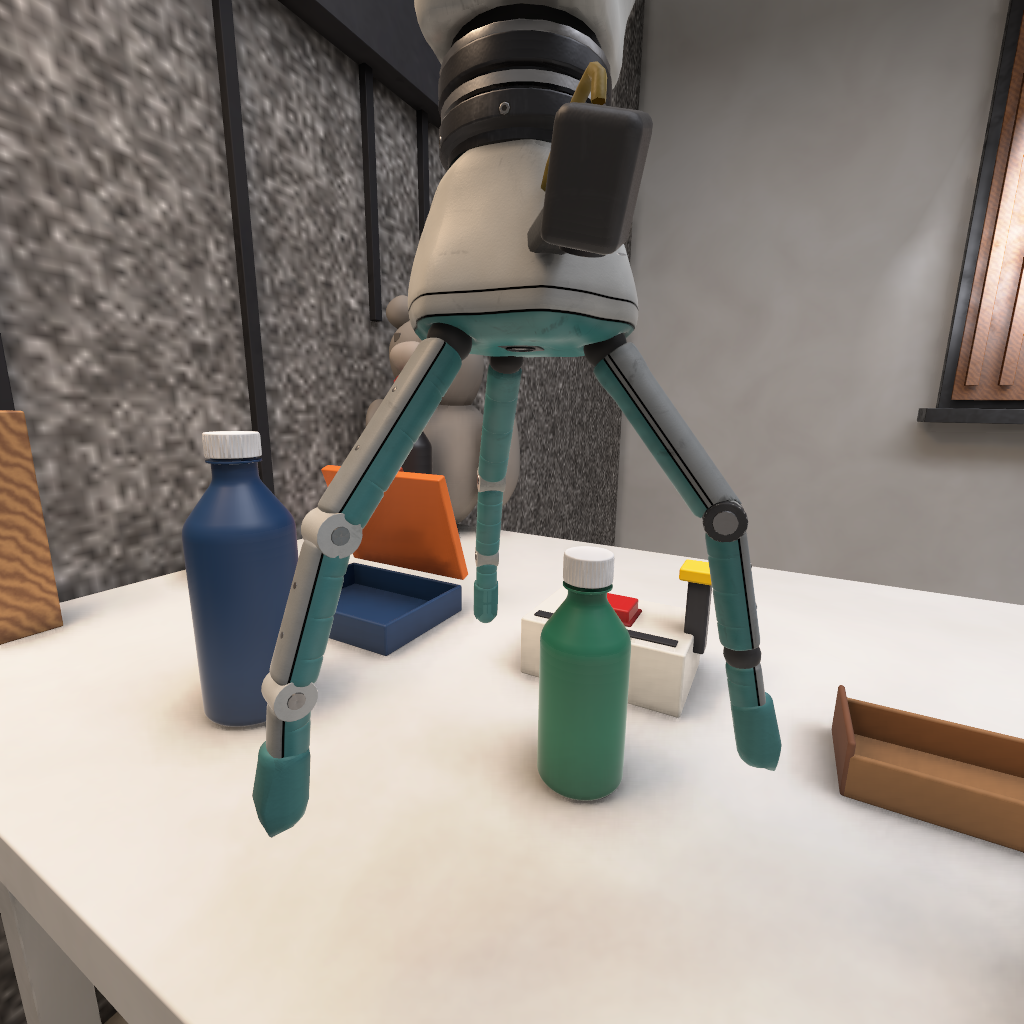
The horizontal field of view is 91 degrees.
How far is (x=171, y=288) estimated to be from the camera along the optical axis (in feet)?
2.191

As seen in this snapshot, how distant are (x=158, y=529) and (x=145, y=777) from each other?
19.18 inches

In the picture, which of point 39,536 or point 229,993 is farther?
point 39,536

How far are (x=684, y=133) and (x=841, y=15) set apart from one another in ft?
1.986

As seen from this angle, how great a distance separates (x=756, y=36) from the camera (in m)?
1.998

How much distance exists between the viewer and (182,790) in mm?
290

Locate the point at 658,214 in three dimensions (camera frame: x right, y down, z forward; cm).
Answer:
(66.5, -135.1, 227.9)

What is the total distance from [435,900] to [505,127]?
11.99 inches

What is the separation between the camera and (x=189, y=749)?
1.063 feet

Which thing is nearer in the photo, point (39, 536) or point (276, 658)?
point (276, 658)

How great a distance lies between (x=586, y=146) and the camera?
0.099 metres

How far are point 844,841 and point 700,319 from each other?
93.16 inches

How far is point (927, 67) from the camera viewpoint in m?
1.783

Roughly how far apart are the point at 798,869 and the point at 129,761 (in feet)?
1.261

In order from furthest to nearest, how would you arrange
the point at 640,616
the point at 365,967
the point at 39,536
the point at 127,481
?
the point at 127,481 → the point at 39,536 → the point at 640,616 → the point at 365,967

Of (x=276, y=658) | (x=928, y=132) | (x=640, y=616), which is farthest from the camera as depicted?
(x=928, y=132)

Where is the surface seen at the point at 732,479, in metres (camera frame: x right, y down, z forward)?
(1.022, -0.151, 2.326)

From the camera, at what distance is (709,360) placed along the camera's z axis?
2285 mm

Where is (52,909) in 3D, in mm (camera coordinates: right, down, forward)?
(-216, 187, 236)

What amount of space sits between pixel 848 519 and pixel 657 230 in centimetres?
153.3

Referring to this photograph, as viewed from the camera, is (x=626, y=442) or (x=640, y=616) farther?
(x=626, y=442)

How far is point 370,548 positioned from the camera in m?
0.590

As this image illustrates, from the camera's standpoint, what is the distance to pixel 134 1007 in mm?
205
